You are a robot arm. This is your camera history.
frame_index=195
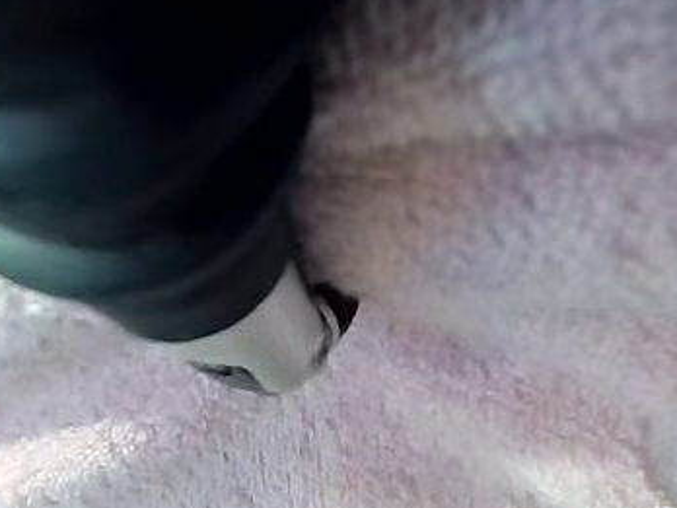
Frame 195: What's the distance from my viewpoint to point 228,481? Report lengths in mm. 115
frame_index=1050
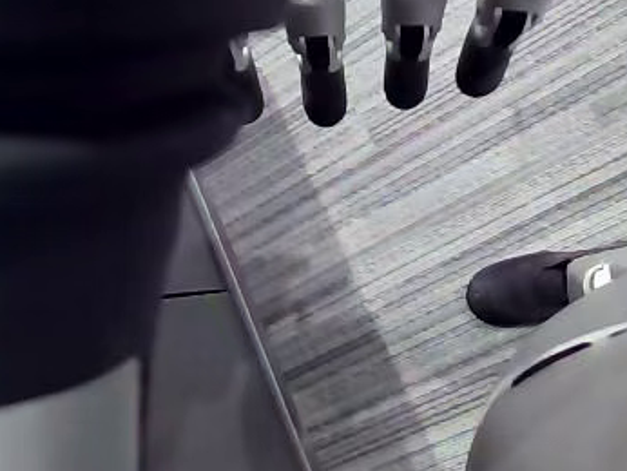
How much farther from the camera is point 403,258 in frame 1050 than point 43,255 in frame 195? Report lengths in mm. 589
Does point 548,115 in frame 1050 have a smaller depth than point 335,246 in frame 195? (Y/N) N.
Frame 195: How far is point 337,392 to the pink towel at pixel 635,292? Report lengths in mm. 58
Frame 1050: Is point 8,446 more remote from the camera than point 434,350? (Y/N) N.
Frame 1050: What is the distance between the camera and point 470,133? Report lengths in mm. 632
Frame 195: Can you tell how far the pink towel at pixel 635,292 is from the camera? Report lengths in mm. 101
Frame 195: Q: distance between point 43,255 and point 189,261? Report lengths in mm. 17
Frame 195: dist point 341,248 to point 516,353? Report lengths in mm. 42
